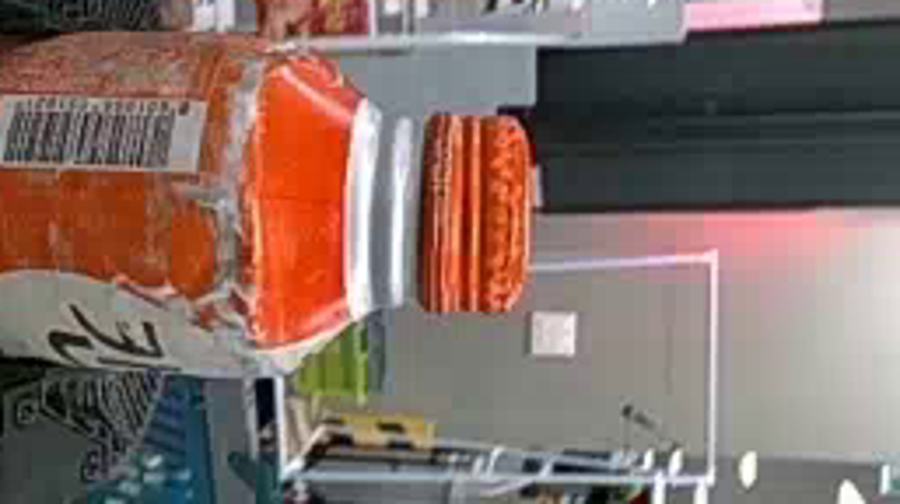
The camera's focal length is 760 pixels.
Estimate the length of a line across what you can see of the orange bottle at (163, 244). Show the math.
Actual size ≈ 5.8 cm
Edge pixels: (156, 367), (176, 35)
Size in pixels = √((176 - 156)² + (367 - 35)²) = 333 px
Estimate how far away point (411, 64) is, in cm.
219.0
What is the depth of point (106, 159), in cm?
12.2
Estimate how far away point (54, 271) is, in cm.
12.3
